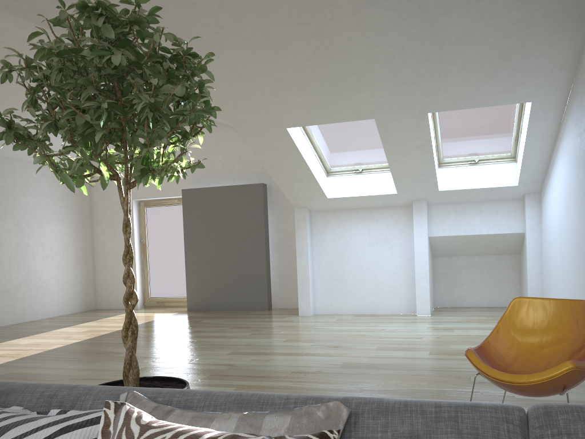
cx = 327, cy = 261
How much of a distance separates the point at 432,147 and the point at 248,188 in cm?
389

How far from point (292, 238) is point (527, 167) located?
4.22 meters

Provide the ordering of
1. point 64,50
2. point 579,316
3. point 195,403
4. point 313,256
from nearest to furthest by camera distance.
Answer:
point 195,403 → point 64,50 → point 579,316 → point 313,256

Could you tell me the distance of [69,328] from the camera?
7.61 meters

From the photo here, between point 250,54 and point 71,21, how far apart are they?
11.0 feet

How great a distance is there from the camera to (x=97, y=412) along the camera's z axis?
1.35 m

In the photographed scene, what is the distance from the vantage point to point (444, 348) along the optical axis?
512 cm

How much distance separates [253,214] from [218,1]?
4908mm

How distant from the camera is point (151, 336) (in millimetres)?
6574

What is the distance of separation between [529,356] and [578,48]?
10.0ft

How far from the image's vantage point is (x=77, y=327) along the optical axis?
7693 mm

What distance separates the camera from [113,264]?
10.1m

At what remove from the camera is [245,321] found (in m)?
7.67

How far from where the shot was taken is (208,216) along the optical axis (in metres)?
9.19

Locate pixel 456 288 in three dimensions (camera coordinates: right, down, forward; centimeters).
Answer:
(213, 45, 838)

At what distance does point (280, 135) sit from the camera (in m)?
6.11

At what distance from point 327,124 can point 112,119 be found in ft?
16.5

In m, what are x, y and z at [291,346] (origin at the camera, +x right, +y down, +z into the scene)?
(-0.40, 0.93, 5.56)

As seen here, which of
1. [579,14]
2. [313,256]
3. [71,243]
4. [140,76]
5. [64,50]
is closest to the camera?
[64,50]

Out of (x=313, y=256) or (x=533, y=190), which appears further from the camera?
(x=313, y=256)

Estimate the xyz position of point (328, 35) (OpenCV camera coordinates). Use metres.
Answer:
(0.01, -2.02, 4.54)

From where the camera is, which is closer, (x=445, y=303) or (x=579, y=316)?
(x=579, y=316)

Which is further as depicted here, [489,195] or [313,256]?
[313,256]
